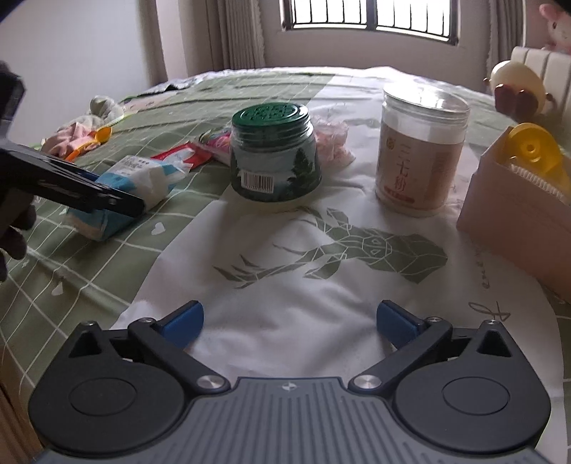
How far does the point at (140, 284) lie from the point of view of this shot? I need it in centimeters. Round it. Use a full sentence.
The point at (140, 284) lies at roughly 17 centimeters from the camera.
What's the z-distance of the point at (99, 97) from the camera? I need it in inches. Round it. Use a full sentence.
The estimated depth of the point at (99, 97) from the camera is 25 inches.
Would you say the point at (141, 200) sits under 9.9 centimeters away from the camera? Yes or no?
no
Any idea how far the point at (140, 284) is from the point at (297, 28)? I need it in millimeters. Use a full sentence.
In the real scene, the point at (140, 284) and the point at (297, 28) are separated by 2290 millimeters, point to point.
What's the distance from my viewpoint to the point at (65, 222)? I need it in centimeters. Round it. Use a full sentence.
The camera sees the point at (65, 222) at a depth of 23 centimeters.
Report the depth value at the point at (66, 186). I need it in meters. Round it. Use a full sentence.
In camera coordinates, the point at (66, 186) has a depth of 0.13 meters.
